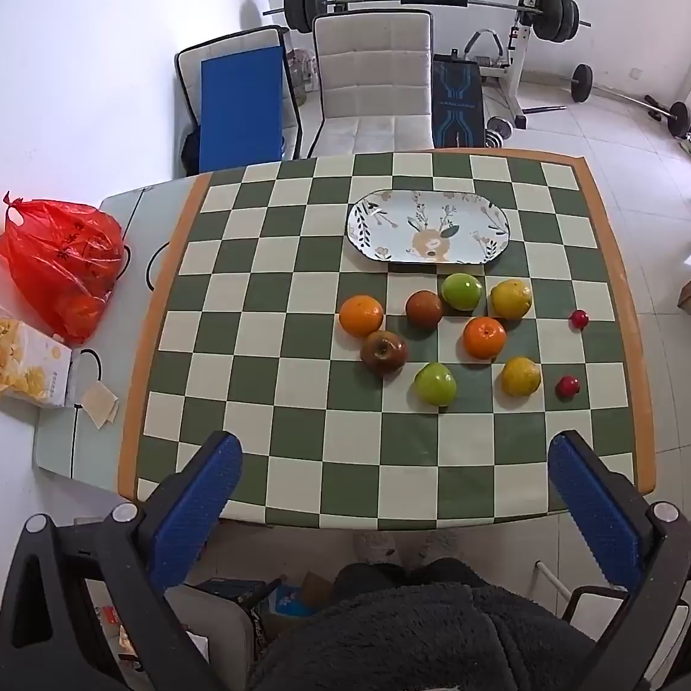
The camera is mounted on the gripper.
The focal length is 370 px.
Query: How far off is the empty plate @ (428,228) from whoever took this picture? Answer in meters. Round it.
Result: 0.63 m
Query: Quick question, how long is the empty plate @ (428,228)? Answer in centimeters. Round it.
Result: 28 cm
